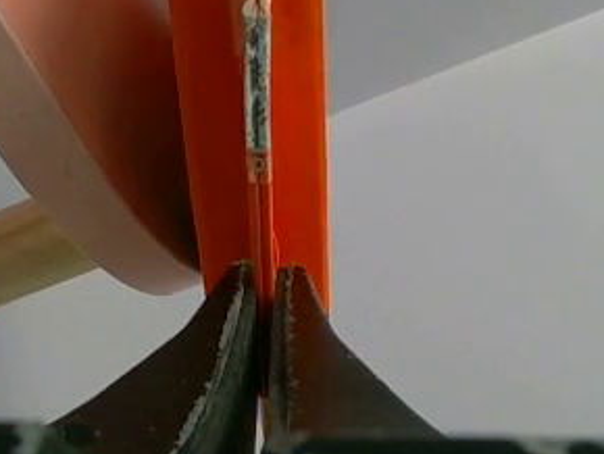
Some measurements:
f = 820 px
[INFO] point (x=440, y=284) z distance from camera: 659 millimeters
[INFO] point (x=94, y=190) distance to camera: 164 millimeters
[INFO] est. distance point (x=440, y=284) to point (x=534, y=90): 199 millimeters
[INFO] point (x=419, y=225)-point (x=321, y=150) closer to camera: point (x=321, y=150)
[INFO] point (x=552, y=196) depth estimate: 664 millimeters
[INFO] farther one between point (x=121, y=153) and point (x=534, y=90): point (x=534, y=90)
